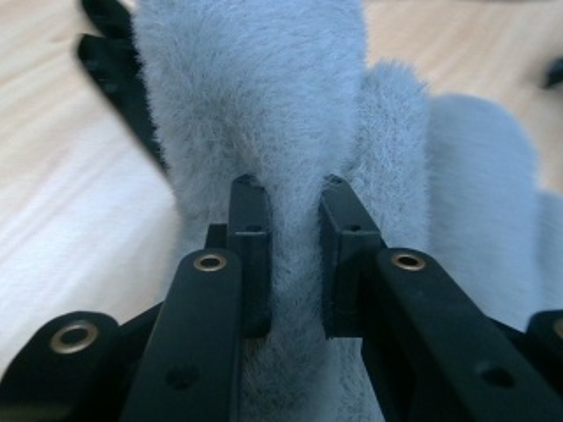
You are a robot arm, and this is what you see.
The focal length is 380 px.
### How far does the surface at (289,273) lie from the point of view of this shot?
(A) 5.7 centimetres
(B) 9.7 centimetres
B

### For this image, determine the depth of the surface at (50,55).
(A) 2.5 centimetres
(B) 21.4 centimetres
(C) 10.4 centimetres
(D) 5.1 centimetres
B

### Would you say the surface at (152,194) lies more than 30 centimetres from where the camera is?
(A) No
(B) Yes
A

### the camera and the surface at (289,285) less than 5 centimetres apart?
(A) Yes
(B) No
B

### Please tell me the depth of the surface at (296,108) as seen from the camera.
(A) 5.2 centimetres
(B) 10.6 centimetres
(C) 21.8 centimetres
B

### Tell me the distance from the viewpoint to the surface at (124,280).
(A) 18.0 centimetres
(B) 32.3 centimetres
A

